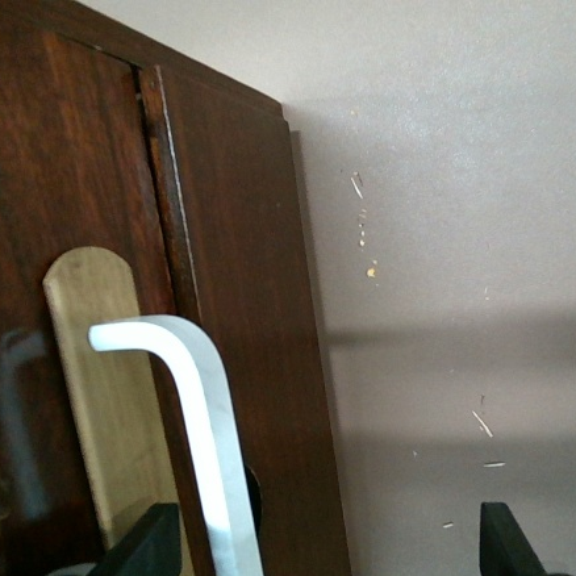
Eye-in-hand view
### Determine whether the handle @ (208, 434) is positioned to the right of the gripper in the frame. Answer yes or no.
no

